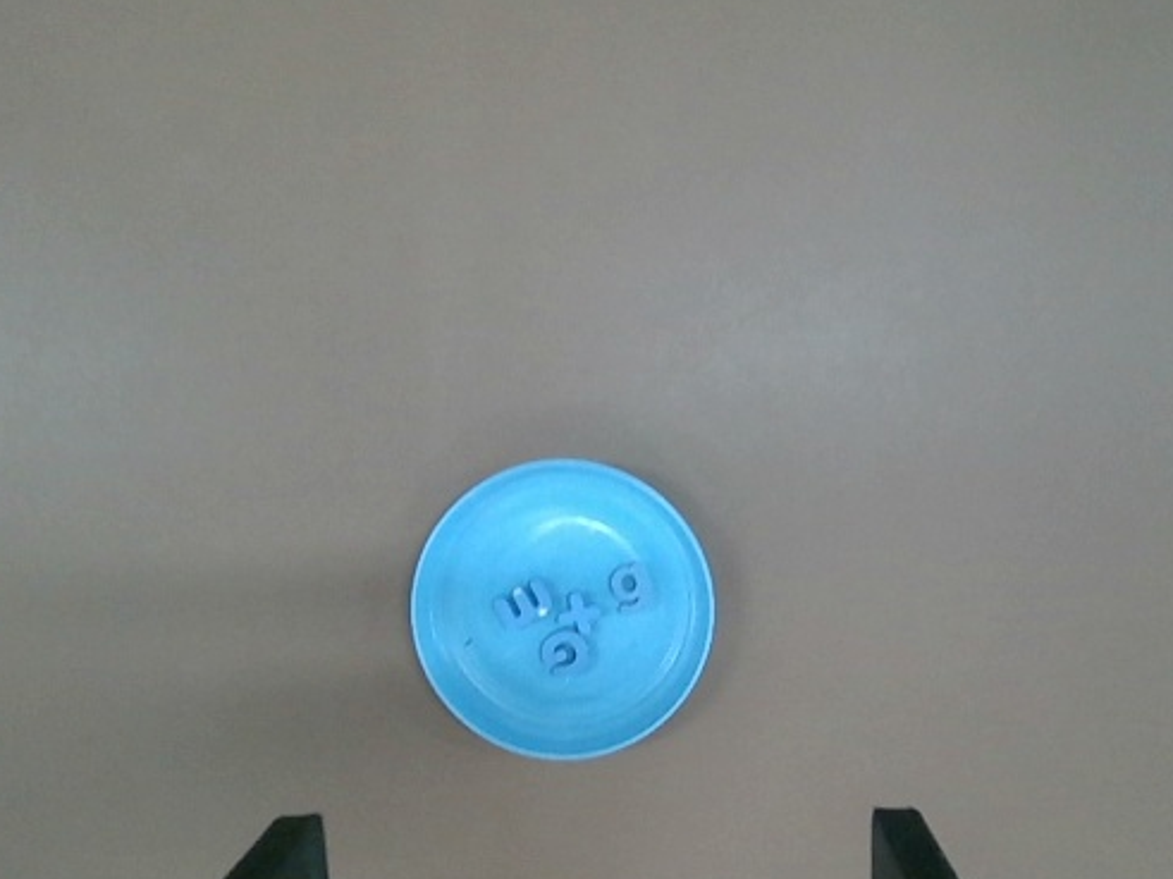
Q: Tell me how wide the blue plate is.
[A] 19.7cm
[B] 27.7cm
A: A
